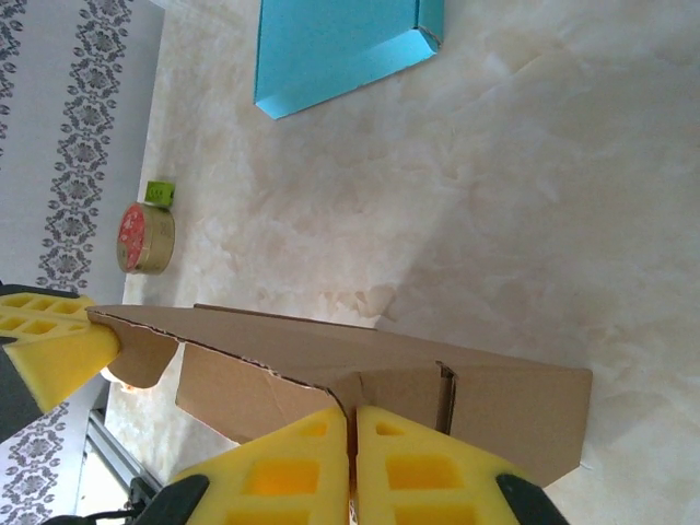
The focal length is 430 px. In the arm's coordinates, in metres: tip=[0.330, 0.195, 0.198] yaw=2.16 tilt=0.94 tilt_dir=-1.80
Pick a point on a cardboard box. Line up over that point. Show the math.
Cardboard box: pixel (246, 393)
Spot straight below the gripper: (466, 405)
Offset right in the image ≈ -0.091 m
Offset up in the image ≈ -0.001 m
Image right, in the arm's axes = (cos(yaw), sin(yaw)) = (cos(2.16), sin(2.16)) = (-0.556, 0.831)
Image up, in the arm's axes = (-sin(yaw), cos(yaw)) = (-0.831, -0.556)
Move = offset right · image right + offset up · image up = -0.091 · (-0.556, 0.831) + (-0.001) · (-0.831, -0.556) = (0.051, -0.075) m
Target = tip + move = (0.330, 0.195) + (0.051, -0.075) = (0.381, 0.120) m
Distance to move = √(0.051² + (-0.075)²) = 0.091 m
Lined up already (within 0.02 m)? 0.091 ≥ 0.02, so no
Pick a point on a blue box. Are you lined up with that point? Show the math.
Blue box: pixel (322, 48)
Spot straight below the gripper: (466, 405)
Offset right in the image ≈ -0.170 m
Offset up in the image ≈ 0.265 m
Image right, in the arm's axes = (cos(yaw), sin(yaw)) = (cos(2.16), sin(2.16)) = (-0.556, 0.831)
Image up, in the arm's axes = (-sin(yaw), cos(yaw)) = (-0.831, -0.556)
Move = offset right · image right + offset up · image up = -0.170 · (-0.556, 0.831) + 0.265 · (-0.831, -0.556) = (-0.126, -0.289) m
Target = tip + move = (0.330, 0.195) + (-0.126, -0.289) = (0.204, -0.094) m
Distance to move = √((-0.126)² + (-0.289)²) = 0.315 m
Lined up (within 0.02 m)? 0.315 ≥ 0.02, so no
